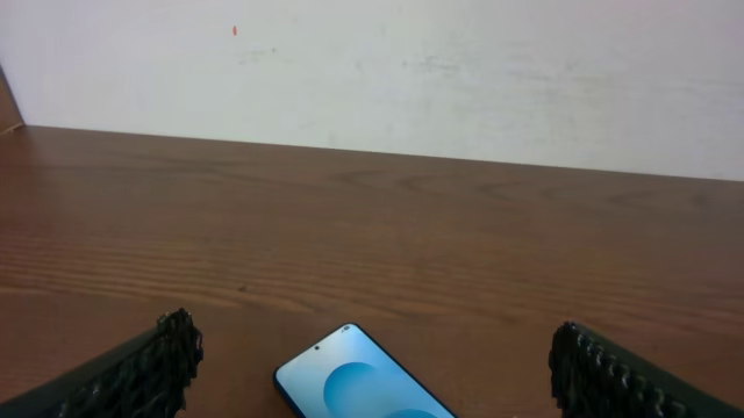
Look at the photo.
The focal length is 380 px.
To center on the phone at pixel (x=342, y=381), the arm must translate left.
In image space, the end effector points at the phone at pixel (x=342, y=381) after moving down.
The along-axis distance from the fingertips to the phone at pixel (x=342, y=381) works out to four inches.
